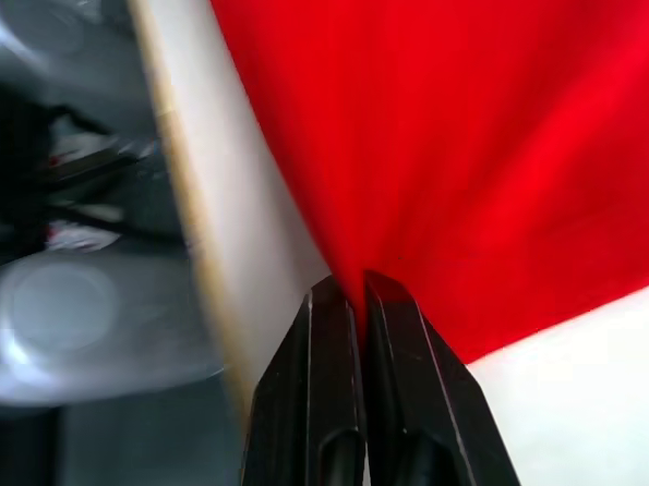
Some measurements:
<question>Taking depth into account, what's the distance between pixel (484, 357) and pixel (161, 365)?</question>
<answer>24.1cm.</answer>
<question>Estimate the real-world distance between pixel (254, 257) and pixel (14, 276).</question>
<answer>23.5cm.</answer>
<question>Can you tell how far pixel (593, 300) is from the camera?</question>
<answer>10.0cm.</answer>
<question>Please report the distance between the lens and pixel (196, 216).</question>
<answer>12.6cm.</answer>
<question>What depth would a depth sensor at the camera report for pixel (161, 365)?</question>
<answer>28.2cm.</answer>
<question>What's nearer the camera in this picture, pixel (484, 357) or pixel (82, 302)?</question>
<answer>Pixel (484, 357).</answer>
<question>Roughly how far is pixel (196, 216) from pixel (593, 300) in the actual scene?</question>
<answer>10.7cm.</answer>
